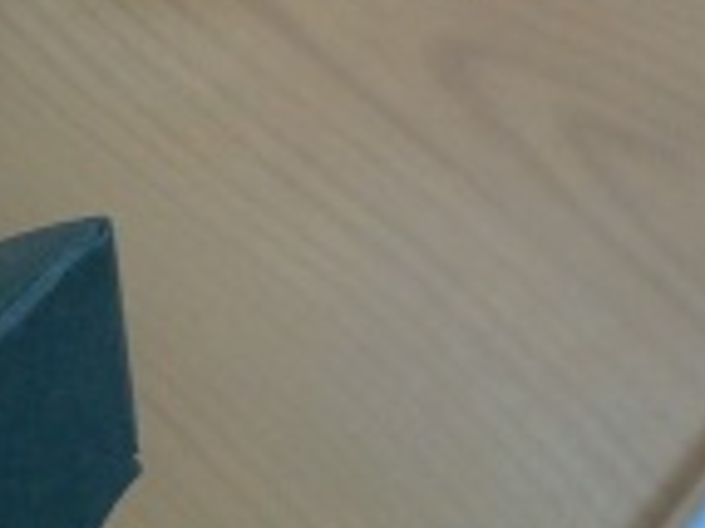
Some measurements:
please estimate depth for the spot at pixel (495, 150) 0.234 m from the camera.
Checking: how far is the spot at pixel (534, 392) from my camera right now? 0.202 m or so.
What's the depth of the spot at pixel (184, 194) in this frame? Approximately 0.245 m.
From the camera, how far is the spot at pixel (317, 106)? I'd estimate 0.251 m.
